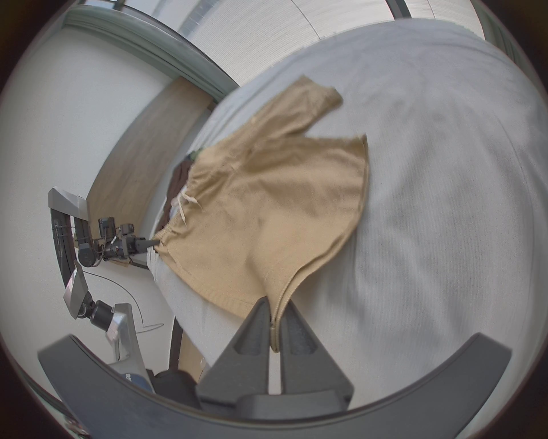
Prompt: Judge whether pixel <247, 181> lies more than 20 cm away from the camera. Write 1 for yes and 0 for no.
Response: 1

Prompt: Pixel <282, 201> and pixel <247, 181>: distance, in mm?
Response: That's roughly 96 mm.

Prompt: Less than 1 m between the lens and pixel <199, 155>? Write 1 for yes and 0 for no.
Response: 1

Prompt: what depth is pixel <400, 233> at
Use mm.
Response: Approximately 105 mm.

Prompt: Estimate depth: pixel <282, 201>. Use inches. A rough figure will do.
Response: Depth: 8 in.

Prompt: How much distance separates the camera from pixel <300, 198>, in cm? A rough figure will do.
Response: 17 cm, roughly.

